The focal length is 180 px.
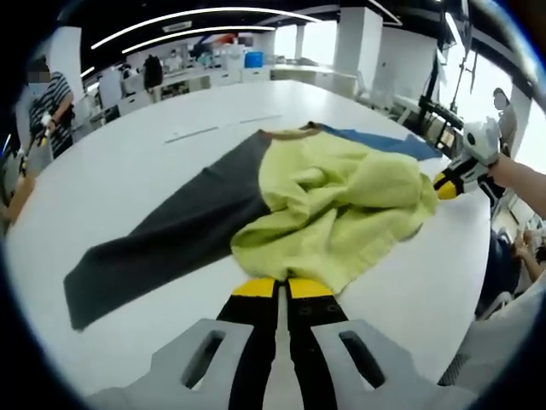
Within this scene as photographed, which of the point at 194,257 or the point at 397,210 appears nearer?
the point at 194,257

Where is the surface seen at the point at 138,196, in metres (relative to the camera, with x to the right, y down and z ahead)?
(-0.206, -0.006, 0.204)

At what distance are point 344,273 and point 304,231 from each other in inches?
2.13

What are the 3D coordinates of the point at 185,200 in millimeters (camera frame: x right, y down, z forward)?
(-116, -1, 200)

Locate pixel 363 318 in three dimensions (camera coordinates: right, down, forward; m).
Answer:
(0.074, 0.103, 0.122)

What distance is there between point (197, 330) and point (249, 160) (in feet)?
0.781

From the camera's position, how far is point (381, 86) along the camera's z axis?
312.9 centimetres

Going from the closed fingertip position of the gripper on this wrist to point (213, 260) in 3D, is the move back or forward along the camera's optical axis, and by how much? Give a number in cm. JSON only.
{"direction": "forward", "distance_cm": 3.3}

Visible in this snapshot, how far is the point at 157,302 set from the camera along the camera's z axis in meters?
0.117

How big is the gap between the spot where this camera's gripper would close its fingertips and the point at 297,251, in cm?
2.8

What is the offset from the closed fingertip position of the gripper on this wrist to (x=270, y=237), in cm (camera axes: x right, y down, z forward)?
(-0.6, -1.7, 4.3)

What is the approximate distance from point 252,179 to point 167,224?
0.119 m

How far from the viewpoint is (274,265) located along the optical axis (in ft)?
0.441

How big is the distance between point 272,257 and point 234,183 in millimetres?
117

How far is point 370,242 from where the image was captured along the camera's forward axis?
0.170 m

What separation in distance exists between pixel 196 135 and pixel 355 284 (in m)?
0.379

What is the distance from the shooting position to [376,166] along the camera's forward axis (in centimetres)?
18.4

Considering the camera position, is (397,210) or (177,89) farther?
(177,89)

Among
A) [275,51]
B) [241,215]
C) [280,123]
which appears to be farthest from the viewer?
[275,51]

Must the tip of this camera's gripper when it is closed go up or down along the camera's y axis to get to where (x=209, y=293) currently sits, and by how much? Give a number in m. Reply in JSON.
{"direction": "down", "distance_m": 0.030}

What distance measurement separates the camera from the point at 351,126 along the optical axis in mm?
411

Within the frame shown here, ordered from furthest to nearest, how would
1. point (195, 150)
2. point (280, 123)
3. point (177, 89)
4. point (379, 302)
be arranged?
point (177, 89) → point (280, 123) → point (195, 150) → point (379, 302)

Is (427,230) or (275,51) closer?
(427,230)

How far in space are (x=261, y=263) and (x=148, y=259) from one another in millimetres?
117

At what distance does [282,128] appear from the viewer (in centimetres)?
36.6

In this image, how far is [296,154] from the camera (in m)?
0.274

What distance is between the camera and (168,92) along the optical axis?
10.633 ft
